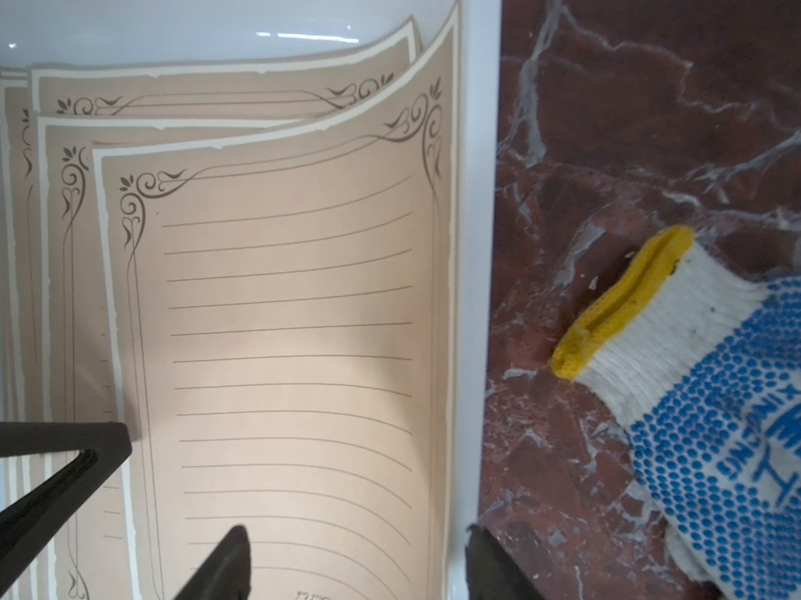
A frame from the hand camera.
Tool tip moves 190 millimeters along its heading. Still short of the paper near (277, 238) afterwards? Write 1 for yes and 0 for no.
0

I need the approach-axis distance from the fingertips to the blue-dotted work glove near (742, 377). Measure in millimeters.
Something like 66 millimeters.

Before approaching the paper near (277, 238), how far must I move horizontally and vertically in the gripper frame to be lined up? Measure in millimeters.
Shift 36 millimeters to the left and 48 millimeters up.

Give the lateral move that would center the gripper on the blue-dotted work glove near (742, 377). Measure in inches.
Should be 6.2 inches to the right.

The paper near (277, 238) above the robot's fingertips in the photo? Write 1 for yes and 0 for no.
1.

